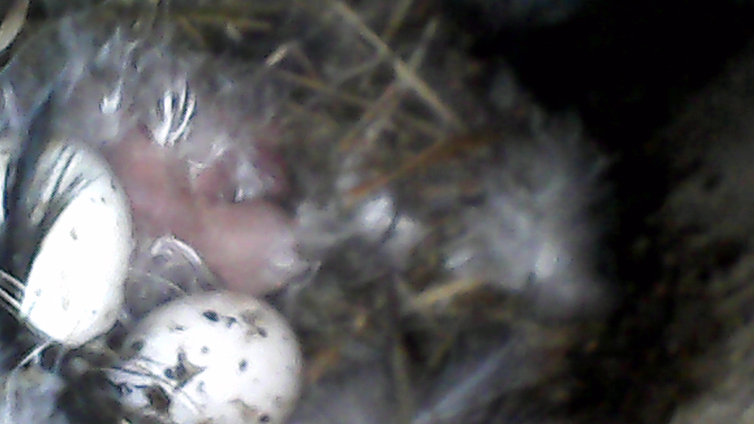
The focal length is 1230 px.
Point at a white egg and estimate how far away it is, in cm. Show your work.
Pixel: (69, 239)
Edge pixels: (47, 147), (92, 337)
Size in pixels = √((92 − 47)² + (337 − 147)²) = 195 px
Physical size ≈ 1.8 cm
Distance = focal length × physical size / size in pixels = 1230 × 1.8 / 195 = 11.4 cm
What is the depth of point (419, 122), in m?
0.113
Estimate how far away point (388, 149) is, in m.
0.114
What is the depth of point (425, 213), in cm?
11.4
